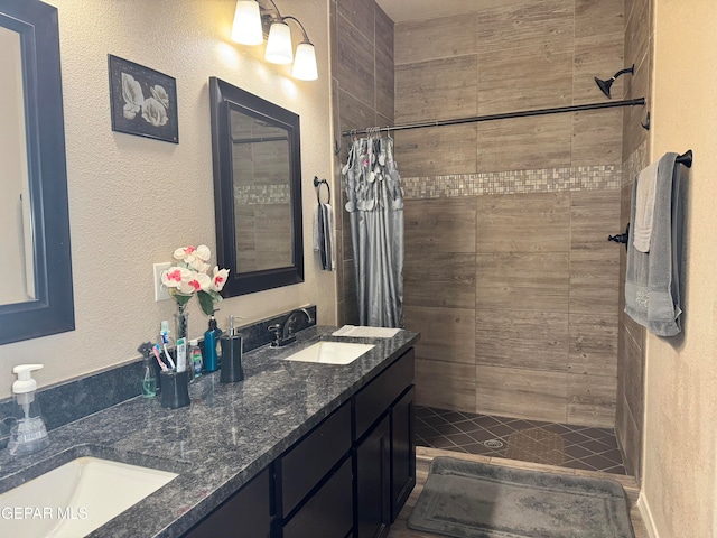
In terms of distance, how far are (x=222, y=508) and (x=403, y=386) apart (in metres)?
1.30

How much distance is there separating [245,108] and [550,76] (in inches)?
89.3

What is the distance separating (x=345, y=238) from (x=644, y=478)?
1909mm

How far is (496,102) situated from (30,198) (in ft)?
9.90

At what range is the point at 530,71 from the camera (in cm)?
337

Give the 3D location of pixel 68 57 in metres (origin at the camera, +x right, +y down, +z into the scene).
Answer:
(-0.75, -0.55, 1.30)

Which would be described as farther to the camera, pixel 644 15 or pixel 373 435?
pixel 644 15

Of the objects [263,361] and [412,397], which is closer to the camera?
[263,361]

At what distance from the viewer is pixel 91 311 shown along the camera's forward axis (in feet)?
4.50

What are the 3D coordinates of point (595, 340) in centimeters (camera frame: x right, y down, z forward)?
(157, 47, 332)

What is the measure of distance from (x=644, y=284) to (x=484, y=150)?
1.80 m

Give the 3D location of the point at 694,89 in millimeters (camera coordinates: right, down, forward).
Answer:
(1087, -583, 1622)

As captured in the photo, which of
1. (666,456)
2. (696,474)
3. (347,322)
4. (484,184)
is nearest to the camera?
(696,474)

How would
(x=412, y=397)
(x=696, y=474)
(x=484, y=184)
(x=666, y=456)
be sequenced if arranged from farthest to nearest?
(x=484, y=184) → (x=412, y=397) → (x=666, y=456) → (x=696, y=474)

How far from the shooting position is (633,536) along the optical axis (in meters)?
2.12

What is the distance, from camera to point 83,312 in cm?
135

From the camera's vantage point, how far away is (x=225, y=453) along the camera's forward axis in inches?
43.8

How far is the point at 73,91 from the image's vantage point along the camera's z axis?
1311 millimetres

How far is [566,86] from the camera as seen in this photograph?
330 cm

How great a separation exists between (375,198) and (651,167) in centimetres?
131

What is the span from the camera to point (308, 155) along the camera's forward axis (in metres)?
2.54

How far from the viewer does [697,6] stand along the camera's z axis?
159cm

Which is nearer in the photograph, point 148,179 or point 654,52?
point 148,179
